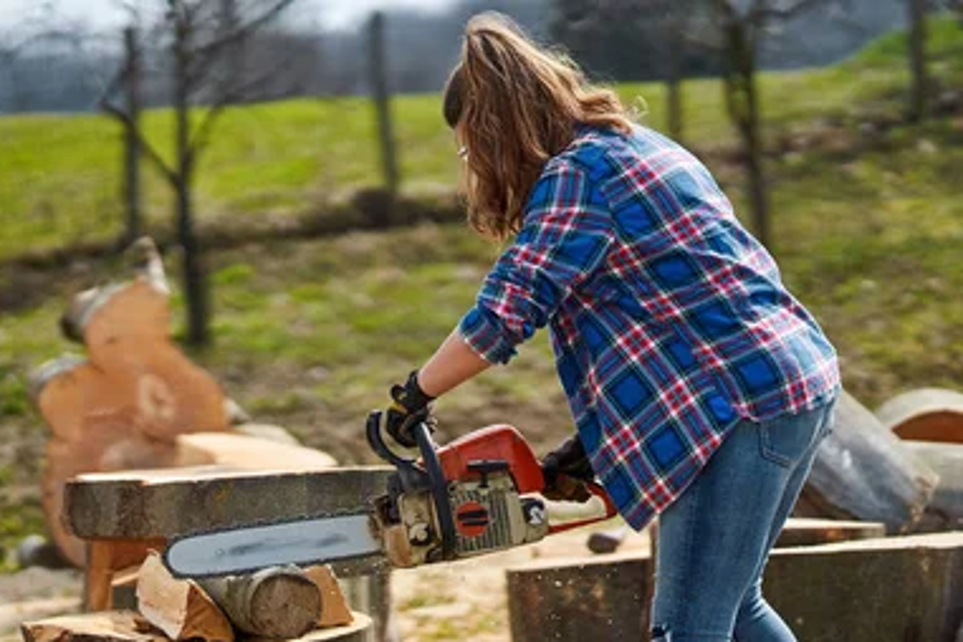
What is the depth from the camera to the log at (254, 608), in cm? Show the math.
Opposite edges: (216, 605), (319, 589)
Real size across the line of sight ≈ 22.3 cm
Size in the image = √((319 - 216)² + (605 - 589)²) = 104 px
Focal length ≈ 1980 px
Distance from the camera = focal length · real size / size in the image = 1980 · 22.3 / 104 = 424.6 cm
